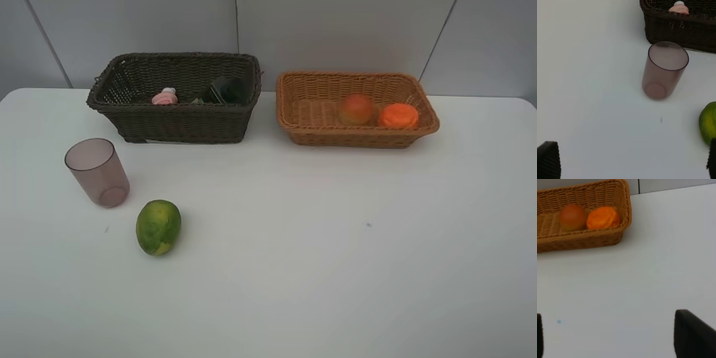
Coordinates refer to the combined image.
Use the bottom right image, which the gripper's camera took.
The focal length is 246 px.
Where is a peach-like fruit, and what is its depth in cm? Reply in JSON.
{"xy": [572, 217], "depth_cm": 55.2}
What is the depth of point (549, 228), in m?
0.61
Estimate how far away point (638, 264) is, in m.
0.50
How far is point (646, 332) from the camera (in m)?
0.40
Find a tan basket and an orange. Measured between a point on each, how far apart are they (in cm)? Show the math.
Tan basket: at (563, 241), depth ≈ 51.3 cm
Orange: at (603, 217), depth ≈ 51.5 cm
Difference in the image plane ≈ 9.8 cm
Depth difference = 51.5 - 51.3 = 0.2 cm
Distance = √(difference in the image plane² + depth difference²) = √(9.8² + 0.2²) = 9.8 cm
